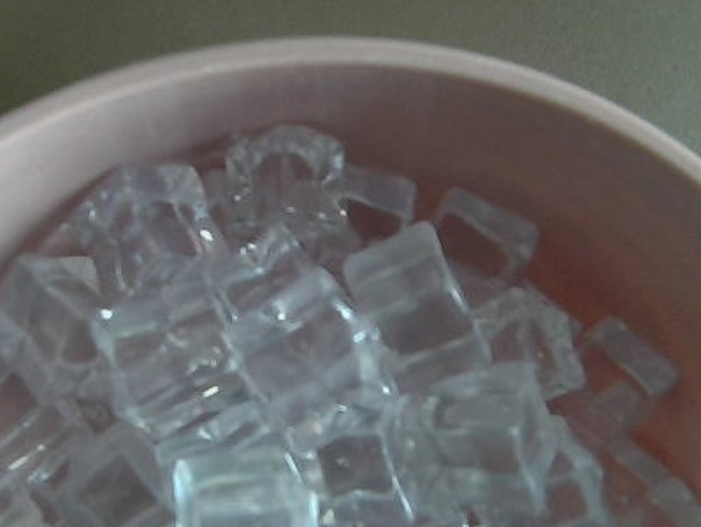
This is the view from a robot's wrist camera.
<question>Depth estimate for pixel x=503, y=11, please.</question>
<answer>0.216 m</answer>
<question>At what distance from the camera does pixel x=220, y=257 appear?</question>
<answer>0.157 m</answer>
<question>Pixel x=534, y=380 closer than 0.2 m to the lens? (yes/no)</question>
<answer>Yes</answer>
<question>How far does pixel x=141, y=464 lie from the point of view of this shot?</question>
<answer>0.158 m</answer>
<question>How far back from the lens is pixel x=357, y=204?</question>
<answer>0.175 m</answer>
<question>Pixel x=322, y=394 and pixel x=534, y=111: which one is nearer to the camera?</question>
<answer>Pixel x=534, y=111</answer>
